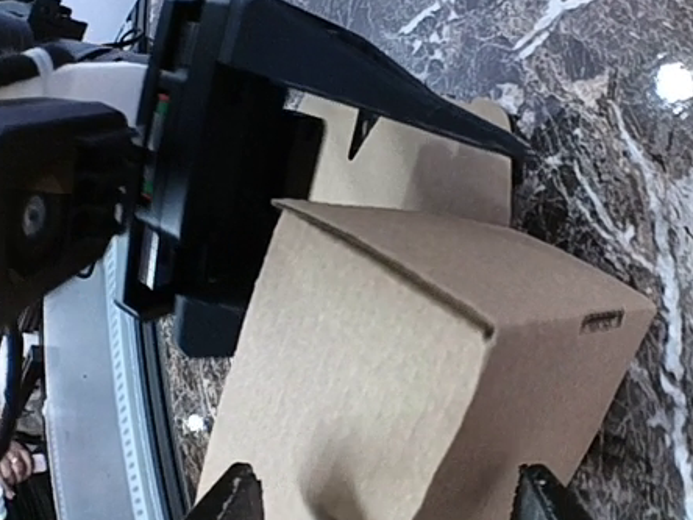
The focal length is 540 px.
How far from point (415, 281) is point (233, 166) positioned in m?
0.08

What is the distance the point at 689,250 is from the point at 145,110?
0.16 meters

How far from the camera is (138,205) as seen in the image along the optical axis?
143 millimetres

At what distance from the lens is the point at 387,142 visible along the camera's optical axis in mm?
245

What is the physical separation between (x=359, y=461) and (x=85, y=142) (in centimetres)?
7.8

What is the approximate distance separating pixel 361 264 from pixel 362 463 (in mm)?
36

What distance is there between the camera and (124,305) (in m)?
0.16

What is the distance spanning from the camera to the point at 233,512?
0.08 meters

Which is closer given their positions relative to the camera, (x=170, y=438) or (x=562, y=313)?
(x=562, y=313)

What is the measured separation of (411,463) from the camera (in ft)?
0.28

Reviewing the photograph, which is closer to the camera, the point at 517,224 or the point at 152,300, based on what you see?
the point at 152,300

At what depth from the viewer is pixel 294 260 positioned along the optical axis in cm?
11.1

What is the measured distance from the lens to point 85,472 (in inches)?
22.38

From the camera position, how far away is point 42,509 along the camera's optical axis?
0.97 metres

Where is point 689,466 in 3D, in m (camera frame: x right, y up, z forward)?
(0.102, -0.065, 0.131)

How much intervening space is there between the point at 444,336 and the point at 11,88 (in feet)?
0.30

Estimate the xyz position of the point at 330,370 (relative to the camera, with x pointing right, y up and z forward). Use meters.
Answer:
(-0.003, -0.021, 0.101)

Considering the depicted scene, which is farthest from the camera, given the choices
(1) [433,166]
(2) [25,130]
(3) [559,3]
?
(1) [433,166]

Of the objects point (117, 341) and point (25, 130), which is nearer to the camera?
point (25, 130)

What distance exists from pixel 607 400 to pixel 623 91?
0.338 ft

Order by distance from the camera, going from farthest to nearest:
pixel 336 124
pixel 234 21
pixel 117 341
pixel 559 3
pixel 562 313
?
1. pixel 117 341
2. pixel 336 124
3. pixel 559 3
4. pixel 234 21
5. pixel 562 313

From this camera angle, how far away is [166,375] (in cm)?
40.3

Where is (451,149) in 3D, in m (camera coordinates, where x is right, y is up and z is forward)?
(0.044, 0.046, 0.215)
